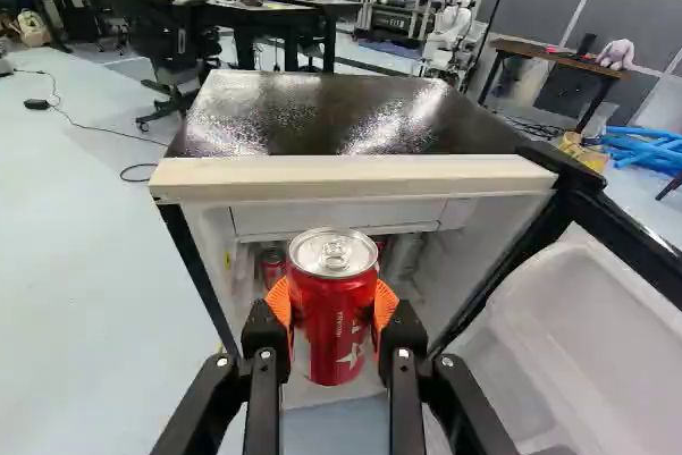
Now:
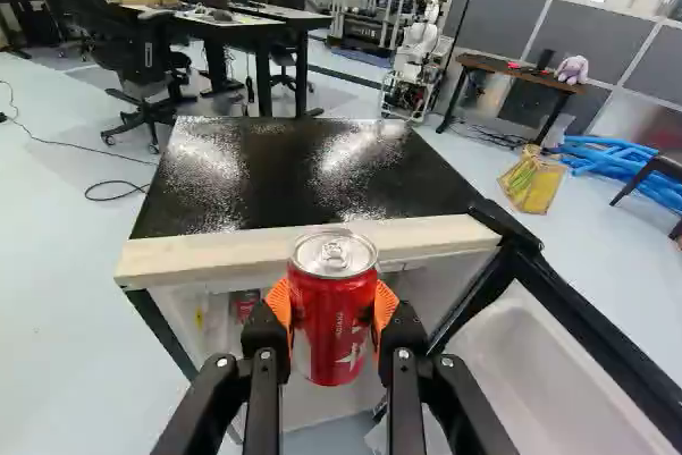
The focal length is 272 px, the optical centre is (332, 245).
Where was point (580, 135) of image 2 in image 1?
[623, 126]
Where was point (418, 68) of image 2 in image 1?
[449, 55]
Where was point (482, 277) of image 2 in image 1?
[530, 228]
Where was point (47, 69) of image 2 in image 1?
[86, 62]
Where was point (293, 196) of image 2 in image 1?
[327, 133]
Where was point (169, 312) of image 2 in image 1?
[200, 239]
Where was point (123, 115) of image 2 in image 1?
[156, 103]
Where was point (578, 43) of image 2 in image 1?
[622, 28]
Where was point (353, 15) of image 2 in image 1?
[382, 6]
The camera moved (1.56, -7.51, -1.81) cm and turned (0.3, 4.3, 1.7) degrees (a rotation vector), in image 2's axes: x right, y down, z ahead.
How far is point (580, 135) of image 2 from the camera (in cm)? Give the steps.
In image 1: (623, 126)
Lens distortion: too large to triangulate
Depth by eye: about 268.2 cm
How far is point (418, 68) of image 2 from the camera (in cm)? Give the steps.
In image 1: (449, 55)
Lens distortion: small
Without the rotation = (449, 55) rotated by (-0.3, -4.3, -1.7) degrees = (420, 59)
Shift in y = 59 - 68 = -9 px, too small to triangulate
Depth by eye: about 250.4 cm
